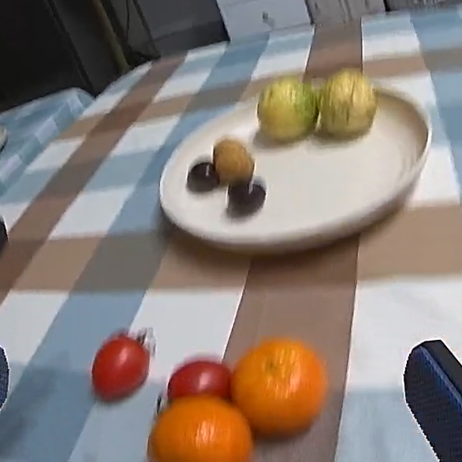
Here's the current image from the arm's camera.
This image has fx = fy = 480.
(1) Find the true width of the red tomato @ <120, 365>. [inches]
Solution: About 1.2 inches.
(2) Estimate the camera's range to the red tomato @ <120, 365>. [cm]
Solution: Somewhere near 24.2 centimeters.
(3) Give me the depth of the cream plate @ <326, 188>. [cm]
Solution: Maybe 33.5 centimeters.
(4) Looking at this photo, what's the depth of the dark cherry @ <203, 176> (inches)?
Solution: Looks like 14.6 inches.
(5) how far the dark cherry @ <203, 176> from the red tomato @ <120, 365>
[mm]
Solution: Looks like 173 millimeters.
